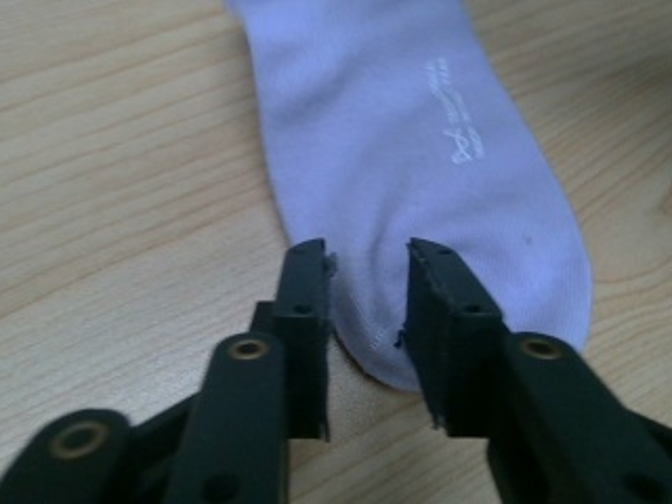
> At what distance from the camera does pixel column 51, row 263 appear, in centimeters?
11.7 cm.
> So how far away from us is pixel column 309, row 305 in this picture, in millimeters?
Pixel column 309, row 305 sits about 75 mm away.
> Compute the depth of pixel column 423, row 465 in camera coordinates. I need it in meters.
It's roughly 0.107 m from the lens.
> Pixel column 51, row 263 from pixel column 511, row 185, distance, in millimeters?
About 121 mm apart.
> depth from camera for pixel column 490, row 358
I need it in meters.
That's 0.074 m.
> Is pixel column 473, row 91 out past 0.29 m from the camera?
No.
